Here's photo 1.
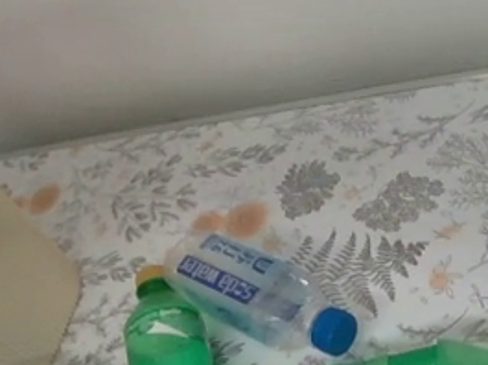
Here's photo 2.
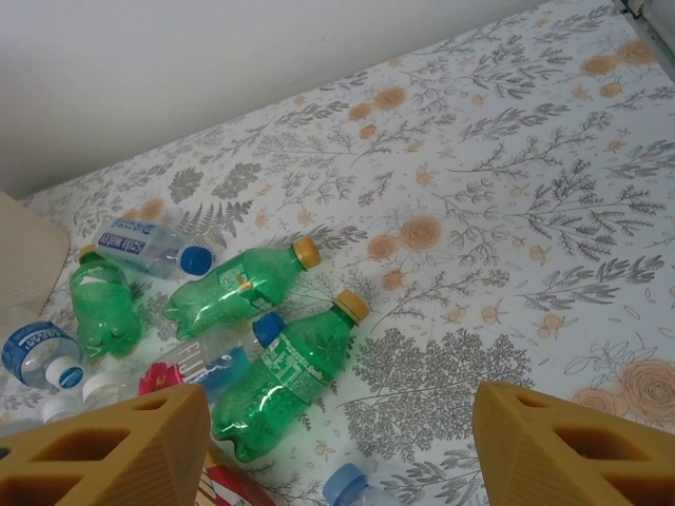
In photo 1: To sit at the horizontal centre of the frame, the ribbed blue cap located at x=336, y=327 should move left.
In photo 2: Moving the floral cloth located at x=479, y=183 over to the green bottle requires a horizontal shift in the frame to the left.
